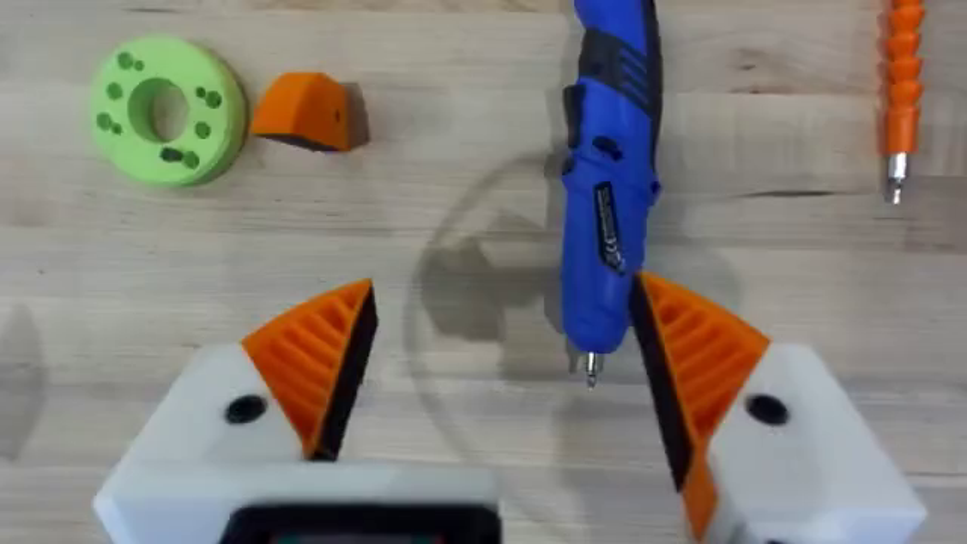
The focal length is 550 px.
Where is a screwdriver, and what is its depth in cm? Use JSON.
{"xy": [608, 180], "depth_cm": 29.9}
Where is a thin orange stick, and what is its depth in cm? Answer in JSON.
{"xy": [902, 83], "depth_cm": 31.3}
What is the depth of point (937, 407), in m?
0.34
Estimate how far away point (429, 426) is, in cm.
36.3
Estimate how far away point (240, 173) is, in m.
0.35
